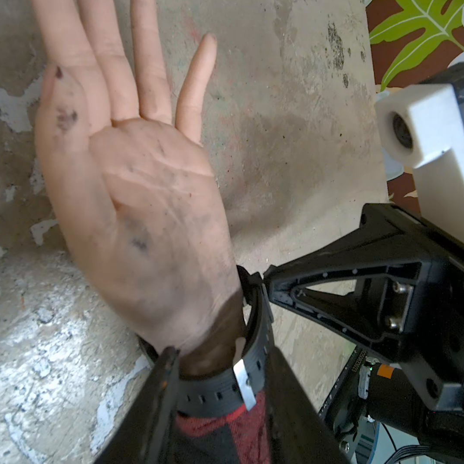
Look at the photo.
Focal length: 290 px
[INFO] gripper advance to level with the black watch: 0.02 meters.
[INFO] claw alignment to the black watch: 0.00 meters to the left and 0.05 meters down.
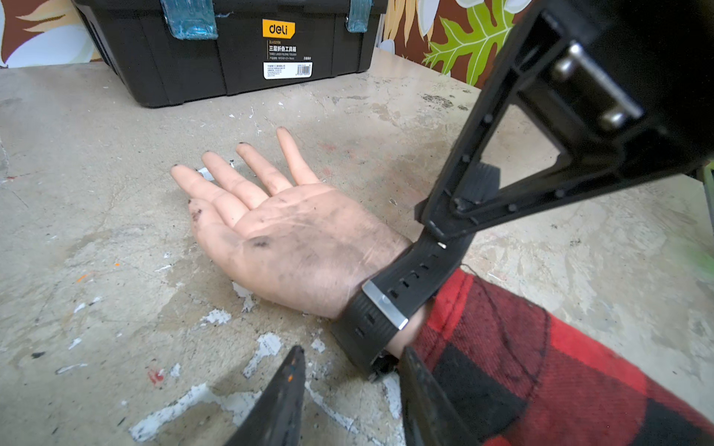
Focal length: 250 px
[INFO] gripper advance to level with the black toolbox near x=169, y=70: 0.26 meters.
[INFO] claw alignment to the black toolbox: 0.21 meters to the left and 0.10 meters up.
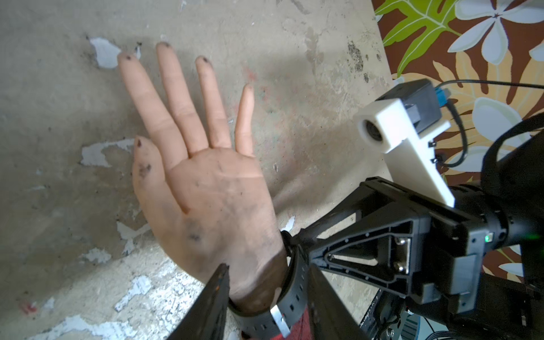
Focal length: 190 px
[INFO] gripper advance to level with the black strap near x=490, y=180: 0.07 meters.
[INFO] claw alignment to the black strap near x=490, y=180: 0.18 meters to the right and 0.01 meters up.
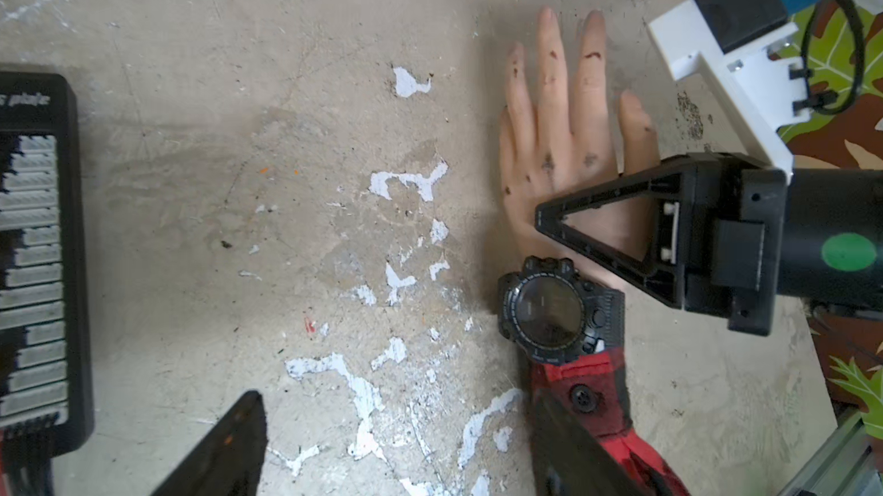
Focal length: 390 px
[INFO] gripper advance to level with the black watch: 0.10 meters.
